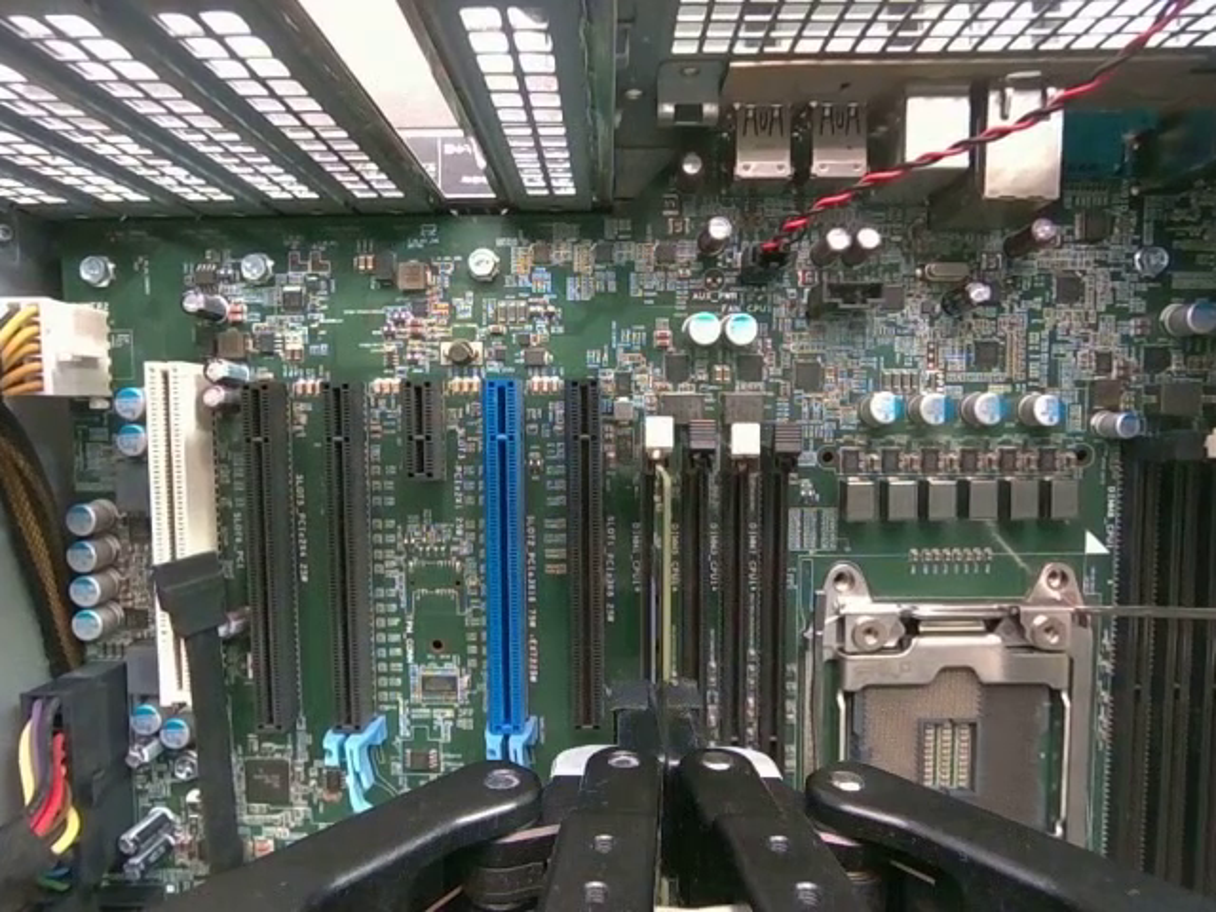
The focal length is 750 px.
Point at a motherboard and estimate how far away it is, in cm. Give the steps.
Pixel: (504, 466)
Edges: (114, 552), (1124, 508)
Span in the image = √((1124 − 114)² + (552 − 508)²) = 1011 px
True span ≈ 27.2 cm
Depth = focal length × true span ÷ span in the image = 750 × 27.2 ÷ 1011 = 20.2 cm
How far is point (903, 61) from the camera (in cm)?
15.6
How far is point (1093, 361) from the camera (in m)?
0.196
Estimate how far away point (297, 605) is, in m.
0.202
